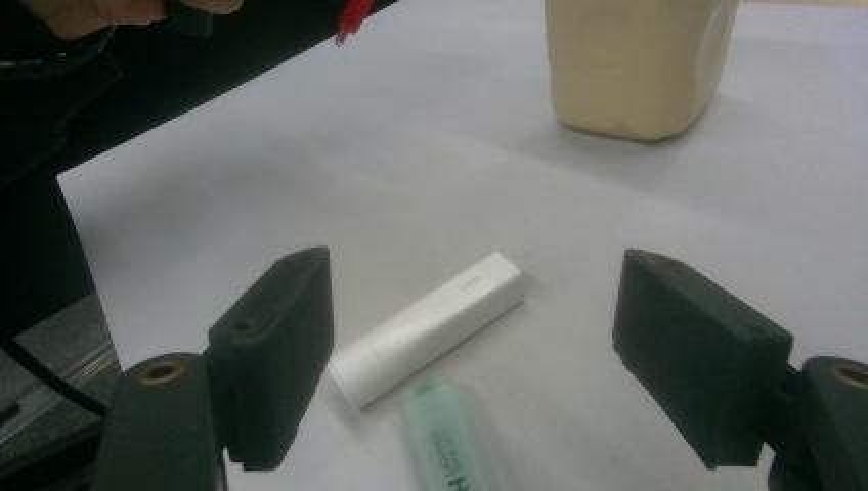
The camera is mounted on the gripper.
Confirm or deny: the white stick-shaped marker at <430, 316> is wider than 1.5 inches.
No.
What's the span of the white stick-shaped marker at <430, 316> along its longest direction in inches?
The true length of the white stick-shaped marker at <430, 316>, not its pixel size, is 3 inches.
which is deeper the white stick-shaped marker at <430, 316> or the pale green highlighter at <445, 444>
Between the white stick-shaped marker at <430, 316> and the pale green highlighter at <445, 444>, the object deeper in the scene is the white stick-shaped marker.
